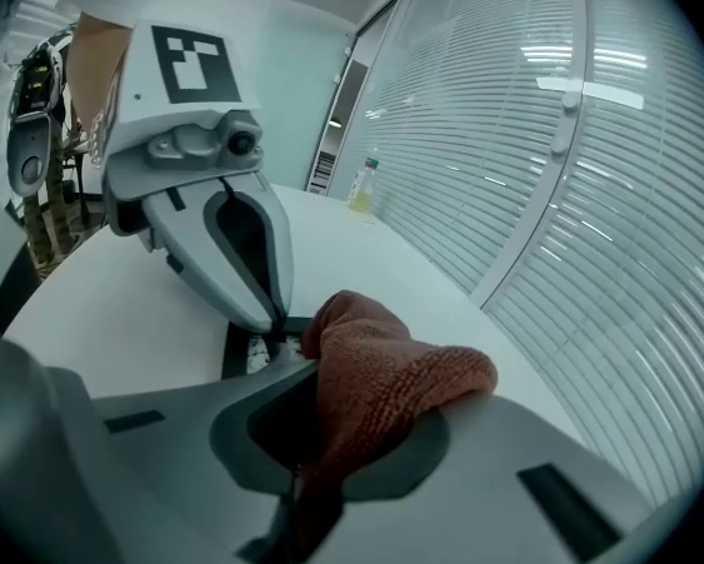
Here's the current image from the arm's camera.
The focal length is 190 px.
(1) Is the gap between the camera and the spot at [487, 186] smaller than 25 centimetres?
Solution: No.
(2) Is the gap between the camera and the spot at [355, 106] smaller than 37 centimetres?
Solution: No.
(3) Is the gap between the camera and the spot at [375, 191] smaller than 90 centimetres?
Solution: Yes.
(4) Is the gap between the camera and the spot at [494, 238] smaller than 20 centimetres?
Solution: No.
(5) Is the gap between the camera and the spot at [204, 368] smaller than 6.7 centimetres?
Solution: No.
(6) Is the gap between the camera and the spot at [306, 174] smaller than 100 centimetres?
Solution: No.
